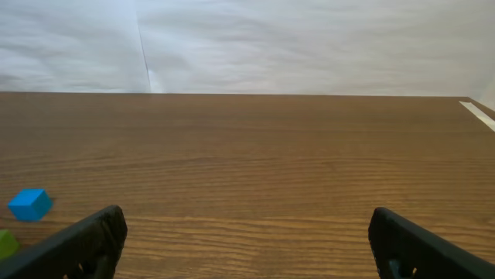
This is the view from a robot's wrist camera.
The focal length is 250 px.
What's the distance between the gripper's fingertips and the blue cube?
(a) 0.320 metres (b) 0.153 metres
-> a
